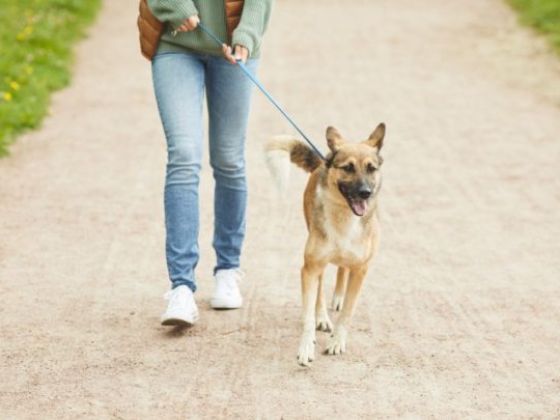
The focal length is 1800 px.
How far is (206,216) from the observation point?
13699mm

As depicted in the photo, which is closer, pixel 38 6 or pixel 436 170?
pixel 436 170

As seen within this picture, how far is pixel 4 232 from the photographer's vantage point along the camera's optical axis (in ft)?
42.2

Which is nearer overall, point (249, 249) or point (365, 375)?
point (365, 375)

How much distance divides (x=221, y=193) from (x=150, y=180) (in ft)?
17.9

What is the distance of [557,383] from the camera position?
8476mm

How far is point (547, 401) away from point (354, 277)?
147cm

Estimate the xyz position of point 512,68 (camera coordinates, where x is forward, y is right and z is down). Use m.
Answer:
(23.54, 3.04, -1.84)

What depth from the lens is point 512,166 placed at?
16.2m

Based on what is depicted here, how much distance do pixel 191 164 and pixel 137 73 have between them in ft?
48.4

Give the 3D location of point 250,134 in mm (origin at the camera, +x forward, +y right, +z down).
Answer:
(18306, -300, -769)

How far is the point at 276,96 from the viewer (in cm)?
2109

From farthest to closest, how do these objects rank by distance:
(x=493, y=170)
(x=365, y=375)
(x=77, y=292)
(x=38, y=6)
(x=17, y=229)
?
(x=38, y=6)
(x=493, y=170)
(x=17, y=229)
(x=77, y=292)
(x=365, y=375)

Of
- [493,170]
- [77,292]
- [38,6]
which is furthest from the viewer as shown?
[38,6]

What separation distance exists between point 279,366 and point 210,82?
174cm

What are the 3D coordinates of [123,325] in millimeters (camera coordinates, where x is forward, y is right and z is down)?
(9770, -847, 624)

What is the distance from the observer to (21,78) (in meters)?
20.3

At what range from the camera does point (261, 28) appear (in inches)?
378

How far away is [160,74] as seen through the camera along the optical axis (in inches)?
368

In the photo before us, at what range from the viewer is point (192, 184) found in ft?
30.7

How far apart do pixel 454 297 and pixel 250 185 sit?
185 inches

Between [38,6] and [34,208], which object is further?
[38,6]

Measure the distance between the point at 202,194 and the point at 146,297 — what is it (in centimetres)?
415
